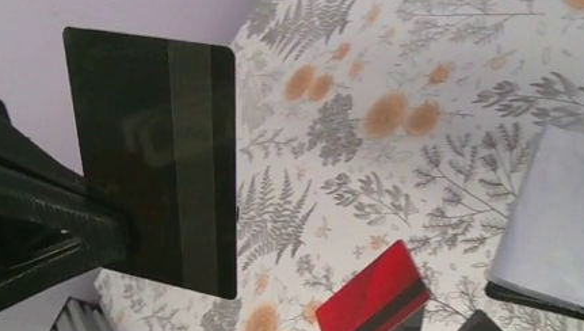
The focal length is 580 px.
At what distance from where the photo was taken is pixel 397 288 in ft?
1.22

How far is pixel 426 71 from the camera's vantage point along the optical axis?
45.4cm

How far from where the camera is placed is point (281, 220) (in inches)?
19.83

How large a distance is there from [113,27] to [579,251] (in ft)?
2.00

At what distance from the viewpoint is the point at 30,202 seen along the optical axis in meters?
0.19

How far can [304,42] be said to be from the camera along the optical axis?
0.62m

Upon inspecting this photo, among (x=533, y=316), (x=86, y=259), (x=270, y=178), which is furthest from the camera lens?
(x=270, y=178)

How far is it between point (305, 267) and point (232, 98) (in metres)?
0.31

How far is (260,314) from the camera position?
0.47 meters

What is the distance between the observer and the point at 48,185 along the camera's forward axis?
0.636 feet

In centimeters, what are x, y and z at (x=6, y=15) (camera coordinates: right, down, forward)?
(-32.1, -16.7, 66.2)

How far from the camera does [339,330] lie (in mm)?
392

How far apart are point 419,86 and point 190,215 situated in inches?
12.23

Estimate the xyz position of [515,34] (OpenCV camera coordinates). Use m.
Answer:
(0.153, -0.089, 0.404)

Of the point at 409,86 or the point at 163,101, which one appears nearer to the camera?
the point at 163,101

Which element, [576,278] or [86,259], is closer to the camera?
[86,259]

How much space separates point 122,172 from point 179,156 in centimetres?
2.3
